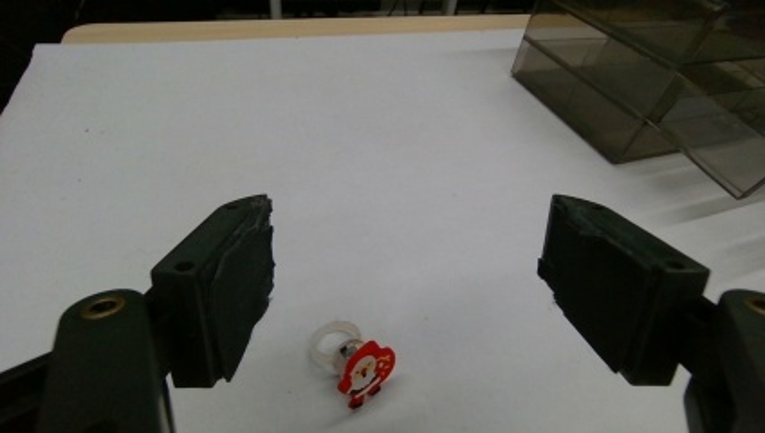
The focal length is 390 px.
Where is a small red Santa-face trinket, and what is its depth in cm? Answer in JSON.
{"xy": [361, 361], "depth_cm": 13.6}
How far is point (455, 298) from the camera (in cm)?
18.2
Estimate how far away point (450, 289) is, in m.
0.186
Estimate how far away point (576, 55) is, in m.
0.284
